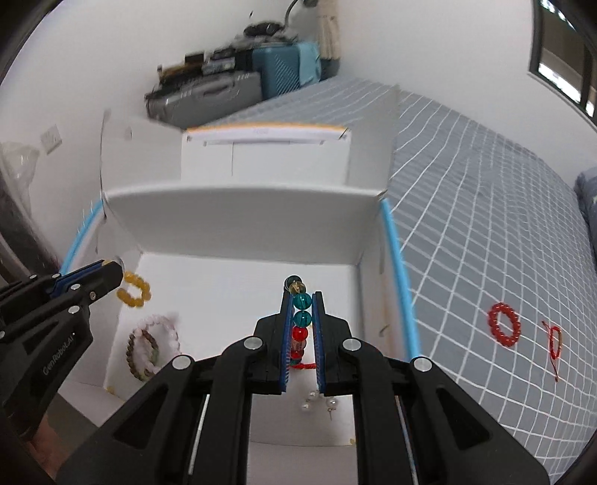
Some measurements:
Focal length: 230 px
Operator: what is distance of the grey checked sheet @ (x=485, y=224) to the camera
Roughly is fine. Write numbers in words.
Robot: thirty-eight centimetres
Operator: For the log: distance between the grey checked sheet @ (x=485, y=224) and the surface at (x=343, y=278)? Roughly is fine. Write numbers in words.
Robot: thirty-six centimetres
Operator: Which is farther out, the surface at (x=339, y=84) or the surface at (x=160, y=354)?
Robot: the surface at (x=339, y=84)
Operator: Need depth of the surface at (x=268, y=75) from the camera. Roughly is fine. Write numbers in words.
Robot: seventy-eight centimetres
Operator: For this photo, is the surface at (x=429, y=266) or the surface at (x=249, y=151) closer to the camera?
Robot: the surface at (x=429, y=266)
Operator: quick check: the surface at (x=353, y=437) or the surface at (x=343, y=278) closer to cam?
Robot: the surface at (x=353, y=437)
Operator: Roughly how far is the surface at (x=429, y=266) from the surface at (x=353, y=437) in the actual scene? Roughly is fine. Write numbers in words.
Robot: twenty-five centimetres
